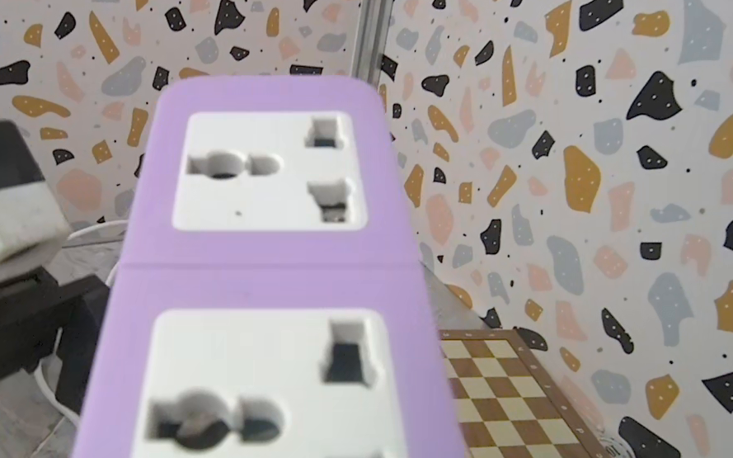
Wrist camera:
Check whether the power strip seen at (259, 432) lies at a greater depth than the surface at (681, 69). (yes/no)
No
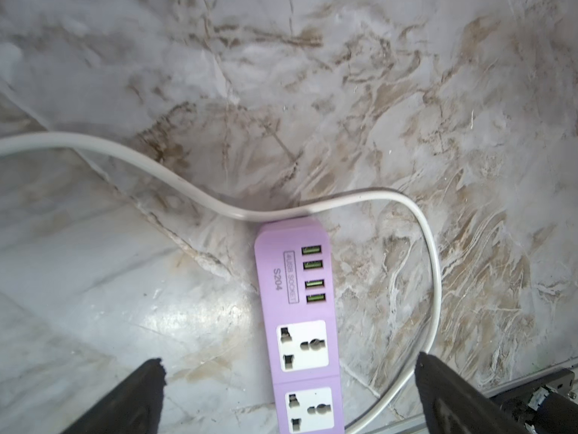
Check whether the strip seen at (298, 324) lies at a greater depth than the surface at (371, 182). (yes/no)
No
